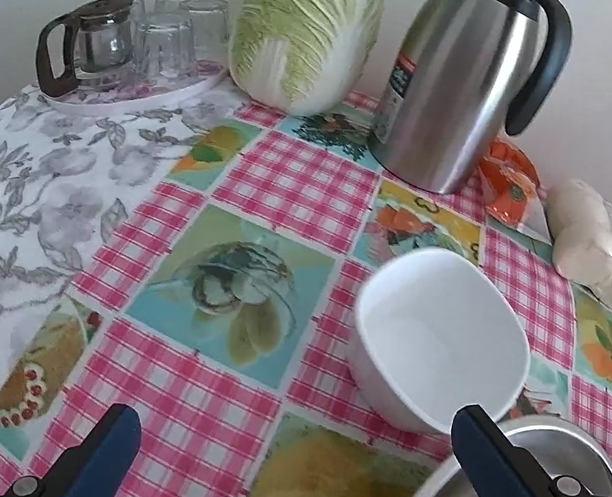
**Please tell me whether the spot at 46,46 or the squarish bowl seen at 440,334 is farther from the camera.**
The spot at 46,46

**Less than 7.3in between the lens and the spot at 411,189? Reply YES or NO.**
NO

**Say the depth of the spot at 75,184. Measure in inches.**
Approximately 11.2in

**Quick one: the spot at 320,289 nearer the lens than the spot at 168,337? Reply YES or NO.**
NO

